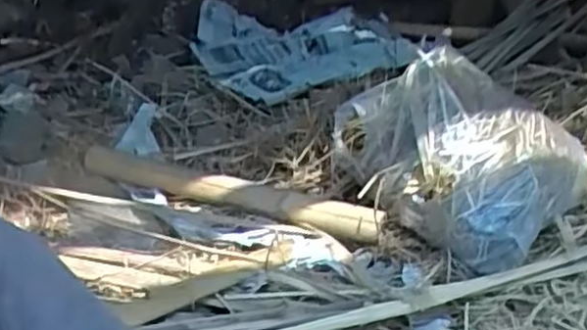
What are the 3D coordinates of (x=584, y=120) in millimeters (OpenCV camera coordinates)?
(475, -72, 1147)

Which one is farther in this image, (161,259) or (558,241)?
(558,241)

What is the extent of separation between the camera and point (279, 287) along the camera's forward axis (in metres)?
0.835

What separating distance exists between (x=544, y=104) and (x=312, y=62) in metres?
0.454

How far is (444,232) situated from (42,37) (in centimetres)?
93.7

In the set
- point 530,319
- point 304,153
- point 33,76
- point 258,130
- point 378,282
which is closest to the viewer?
point 530,319

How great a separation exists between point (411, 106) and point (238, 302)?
327 mm

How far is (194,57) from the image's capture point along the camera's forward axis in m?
1.381

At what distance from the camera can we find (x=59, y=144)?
1124 mm

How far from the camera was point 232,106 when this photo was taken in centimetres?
122.8

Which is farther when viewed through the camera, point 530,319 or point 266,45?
point 266,45

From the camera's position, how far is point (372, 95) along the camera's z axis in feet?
3.073

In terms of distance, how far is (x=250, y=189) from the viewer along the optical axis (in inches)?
39.02

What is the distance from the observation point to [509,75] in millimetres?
1295

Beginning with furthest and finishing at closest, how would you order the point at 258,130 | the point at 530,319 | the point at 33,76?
1. the point at 33,76
2. the point at 258,130
3. the point at 530,319

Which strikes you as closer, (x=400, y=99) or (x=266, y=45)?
(x=400, y=99)

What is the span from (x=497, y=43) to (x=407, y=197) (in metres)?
0.708

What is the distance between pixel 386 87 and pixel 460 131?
11.2 centimetres

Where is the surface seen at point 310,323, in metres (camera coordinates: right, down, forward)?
(0.017, 0.166, 0.740)

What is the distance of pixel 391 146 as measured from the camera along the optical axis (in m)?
0.927

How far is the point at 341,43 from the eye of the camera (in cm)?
142.7

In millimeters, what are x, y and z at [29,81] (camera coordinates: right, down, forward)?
(-477, -151, 1285)

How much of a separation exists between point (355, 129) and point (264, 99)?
1.156 ft
